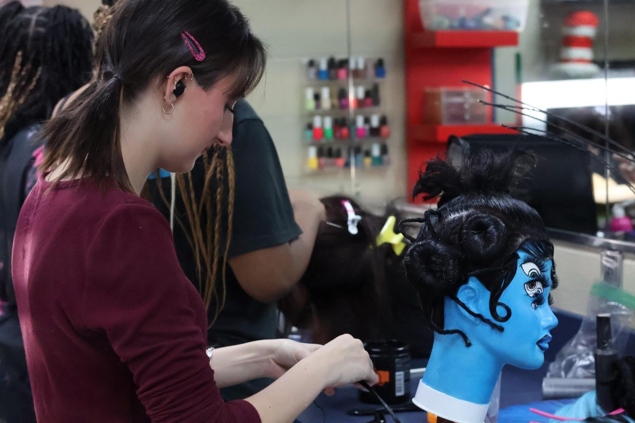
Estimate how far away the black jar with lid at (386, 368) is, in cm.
139.3
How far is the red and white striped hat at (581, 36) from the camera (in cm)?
276.0
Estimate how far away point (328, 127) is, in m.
3.832
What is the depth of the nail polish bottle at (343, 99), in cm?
386.1
